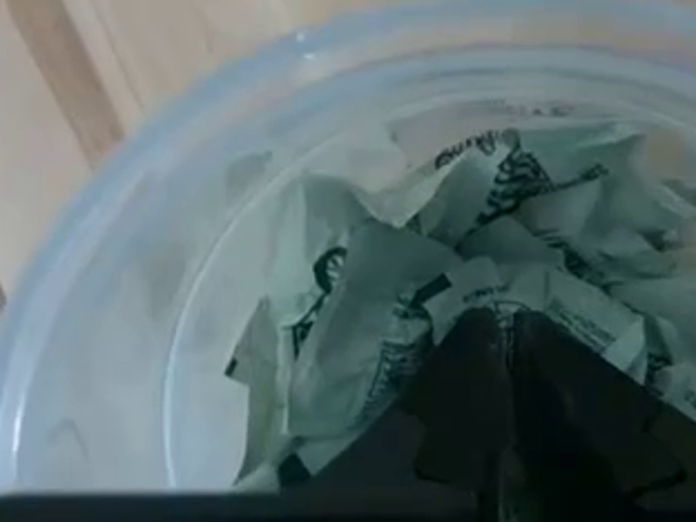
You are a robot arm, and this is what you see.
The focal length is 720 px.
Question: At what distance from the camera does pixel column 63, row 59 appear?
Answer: The range from the camera to pixel column 63, row 59 is 158 mm.

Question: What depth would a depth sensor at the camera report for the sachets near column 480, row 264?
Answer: The sachets near column 480, row 264 lie at roughly 107 mm from the camera.

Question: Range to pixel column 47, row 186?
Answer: The camera's distance to pixel column 47, row 186 comes out to 165 mm.

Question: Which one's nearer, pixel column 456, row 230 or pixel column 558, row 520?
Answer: Pixel column 456, row 230 and pixel column 558, row 520 differ in depth, and the closer of them is pixel column 558, row 520.

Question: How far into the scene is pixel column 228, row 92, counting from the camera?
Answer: The z-distance from the camera to pixel column 228, row 92 is 150 mm.

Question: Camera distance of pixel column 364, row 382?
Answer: The depth of pixel column 364, row 382 is 104 mm.

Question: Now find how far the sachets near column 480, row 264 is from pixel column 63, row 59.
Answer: Measured point to point, pixel column 63, row 59 and the sachets near column 480, row 264 are 104 mm apart.

